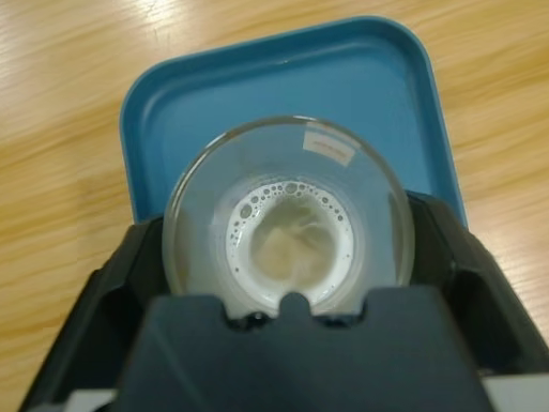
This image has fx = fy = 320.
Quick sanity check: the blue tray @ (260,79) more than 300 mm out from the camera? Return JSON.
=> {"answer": false}
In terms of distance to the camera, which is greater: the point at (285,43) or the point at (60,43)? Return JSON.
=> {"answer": "point at (60,43)"}
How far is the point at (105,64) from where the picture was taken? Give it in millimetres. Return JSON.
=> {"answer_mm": 205}
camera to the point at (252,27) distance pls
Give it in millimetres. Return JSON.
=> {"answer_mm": 195}
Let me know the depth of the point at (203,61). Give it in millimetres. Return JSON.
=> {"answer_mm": 190}
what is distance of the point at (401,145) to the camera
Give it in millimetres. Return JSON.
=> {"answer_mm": 174}
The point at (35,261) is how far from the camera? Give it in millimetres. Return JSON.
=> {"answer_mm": 198}
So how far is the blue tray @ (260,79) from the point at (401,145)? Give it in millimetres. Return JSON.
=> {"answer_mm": 88}
